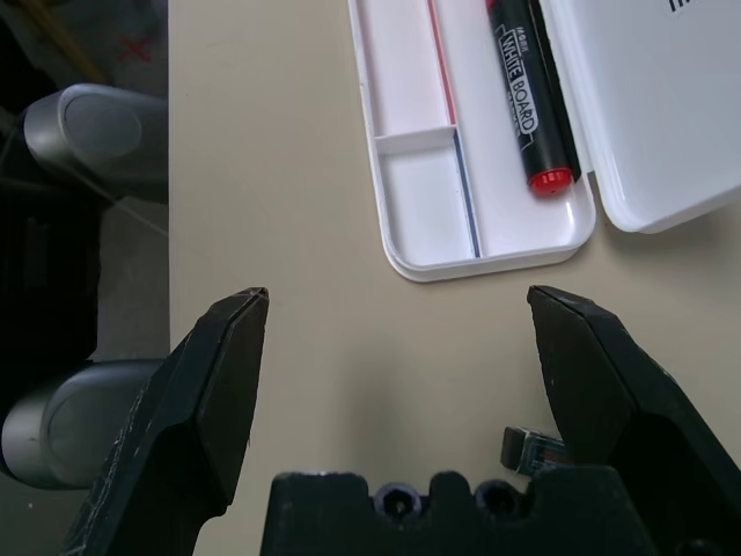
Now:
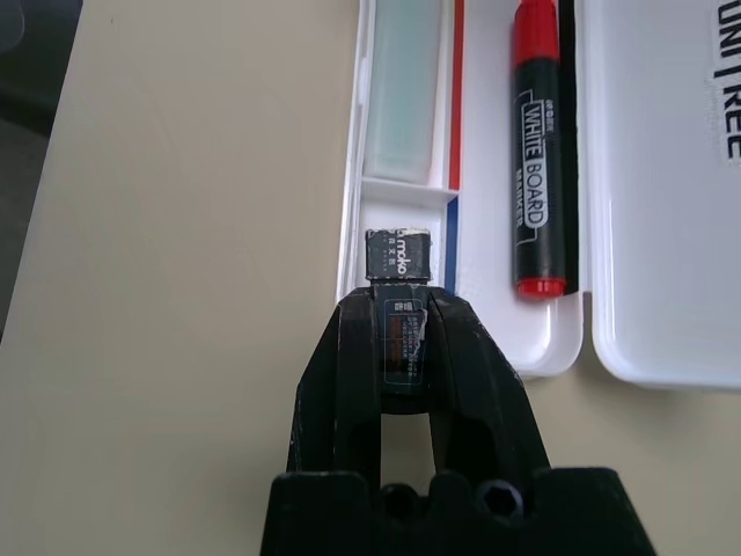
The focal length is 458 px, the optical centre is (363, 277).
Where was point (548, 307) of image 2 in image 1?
[565, 197]
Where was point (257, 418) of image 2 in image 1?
[342, 333]
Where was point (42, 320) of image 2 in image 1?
[187, 294]
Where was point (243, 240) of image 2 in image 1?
[304, 209]
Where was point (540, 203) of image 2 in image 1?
[529, 111]
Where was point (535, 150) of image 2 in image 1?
[516, 70]
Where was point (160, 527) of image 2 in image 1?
[291, 419]
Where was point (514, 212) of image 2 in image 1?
[514, 126]
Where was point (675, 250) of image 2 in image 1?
[651, 108]
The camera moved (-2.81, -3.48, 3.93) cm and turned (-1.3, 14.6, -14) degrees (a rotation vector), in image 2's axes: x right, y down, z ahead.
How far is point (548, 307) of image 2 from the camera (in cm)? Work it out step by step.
In image 1: (565, 197)
Lens distortion: small
Corrected for the turn = (565, 197) rotated by (1.3, -14.6, 14) degrees = (452, 227)
Parallax in x = 452 − 548 = -96 px
Pixels from centre = 452 − 363 = 89 px
Depth = (focal length × move right − pixels from centre × move ahead) ÷ parallax = (458 × (-2.81) − 89 × 3.93) ÷ (-96) = (-1286.98 − 349.77) ÷ (-96) = -1636.75 ÷ (-96) = 17.0 cm
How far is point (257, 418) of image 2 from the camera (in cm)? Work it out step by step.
In image 1: (342, 333)
Lens distortion: small
Corrected for the turn = (342, 333) rotated by (1.3, -14.6, 14) degrees = (210, 303)
Parallax in y = 303 − 418 = -115 px
Pixels from centre = 303 − 277 = 26 px
Depth = (focal length × move down − pixels from centre × move ahead) ÷ parallax = (458 × (-3.48) − 26 × 3.93) ÷ (-115) = (-1593.84 − 102.18) ÷ (-115) = -1696.02 ÷ (-115) = 14.7 cm
